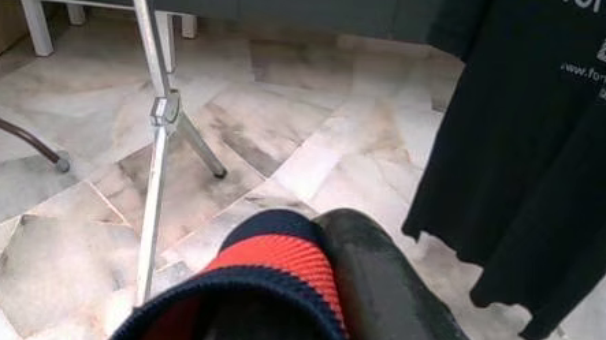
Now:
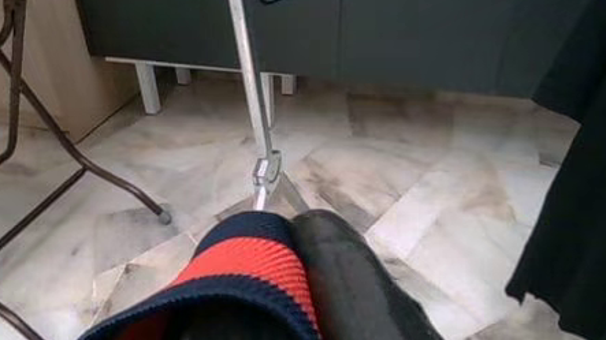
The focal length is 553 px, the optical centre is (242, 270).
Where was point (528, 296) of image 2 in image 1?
[423, 234]
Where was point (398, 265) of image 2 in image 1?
[302, 208]
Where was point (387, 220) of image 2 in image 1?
[291, 165]
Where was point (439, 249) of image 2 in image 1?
[340, 192]
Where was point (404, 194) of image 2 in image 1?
[306, 139]
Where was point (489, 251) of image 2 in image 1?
[386, 194]
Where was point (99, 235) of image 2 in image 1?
out of view
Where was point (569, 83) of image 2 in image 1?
[456, 22]
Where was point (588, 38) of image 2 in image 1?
out of view
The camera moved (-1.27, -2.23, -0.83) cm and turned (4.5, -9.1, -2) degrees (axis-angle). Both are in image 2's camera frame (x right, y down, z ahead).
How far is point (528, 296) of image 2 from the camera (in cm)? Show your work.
Match in image 1: (423, 234)
Lens distortion: small
Corrected for the turn = (423, 234) rotated by (-4.5, 9.1, 2) degrees = (527, 285)
Disparity in y = 285 − 296 = -11 px
Pixels from centre = 285 − 270 = 15 px
Depth = (focal length × move down − pixels from centre × move ahead) / disparity = (553 × (-2.23) − 15 × (-0.83)) / (-11) = (-1233.19 − (-12.45)) / (-11) = -1220.74 / (-11) = 111.0 cm
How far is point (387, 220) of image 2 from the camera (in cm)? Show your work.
Match in image 1: (291, 165)
Lens distortion: small
Corrected for the turn = (291, 165) rotated by (-4.5, 9.1, 2) degrees = (383, 211)
Disparity in y = 211 − 220 = -9 px, too small to triangulate
Depth by eye ≈ 133.8 cm
